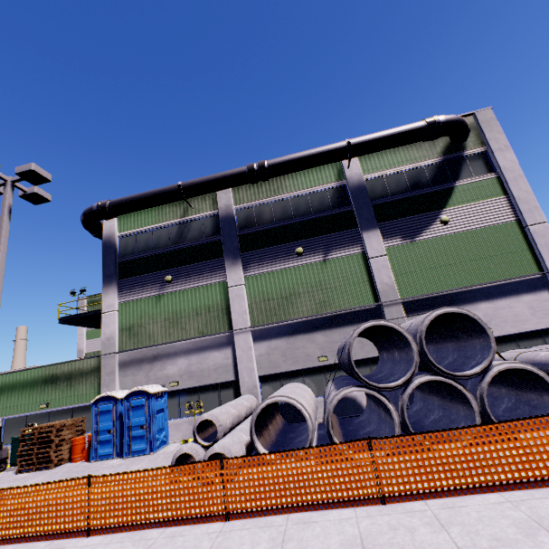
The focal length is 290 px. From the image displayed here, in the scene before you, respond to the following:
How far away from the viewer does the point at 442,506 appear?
4969 millimetres

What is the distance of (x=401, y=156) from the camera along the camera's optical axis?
57.3 feet

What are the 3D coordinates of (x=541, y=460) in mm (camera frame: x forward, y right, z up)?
(5095, 4656, -3259)

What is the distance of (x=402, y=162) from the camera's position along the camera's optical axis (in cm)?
1731

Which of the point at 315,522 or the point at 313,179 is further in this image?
the point at 313,179

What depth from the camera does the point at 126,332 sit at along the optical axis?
17.0m

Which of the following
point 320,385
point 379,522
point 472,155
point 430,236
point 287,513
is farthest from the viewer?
point 472,155

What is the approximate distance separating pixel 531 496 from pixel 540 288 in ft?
43.4

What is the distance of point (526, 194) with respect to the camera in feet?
50.7

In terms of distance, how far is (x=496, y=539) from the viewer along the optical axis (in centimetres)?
397

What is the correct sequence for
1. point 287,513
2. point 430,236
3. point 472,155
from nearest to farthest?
point 287,513
point 430,236
point 472,155

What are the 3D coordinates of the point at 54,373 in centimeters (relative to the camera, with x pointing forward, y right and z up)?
(1700, -1313, -589)

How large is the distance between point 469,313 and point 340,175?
1175 centimetres

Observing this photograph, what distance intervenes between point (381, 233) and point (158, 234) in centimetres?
1369

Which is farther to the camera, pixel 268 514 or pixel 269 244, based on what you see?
pixel 269 244

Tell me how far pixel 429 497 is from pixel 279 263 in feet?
41.4

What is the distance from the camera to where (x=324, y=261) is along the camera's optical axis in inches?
644

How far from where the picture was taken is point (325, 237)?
16744 mm

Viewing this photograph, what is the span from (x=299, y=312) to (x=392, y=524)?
37.0ft

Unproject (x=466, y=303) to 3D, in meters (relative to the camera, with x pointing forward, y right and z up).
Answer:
(14.63, 9.58, -1.46)

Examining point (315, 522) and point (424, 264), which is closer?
point (315, 522)

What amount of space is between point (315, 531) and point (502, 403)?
8.74 m

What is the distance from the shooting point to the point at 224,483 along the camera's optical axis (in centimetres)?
577
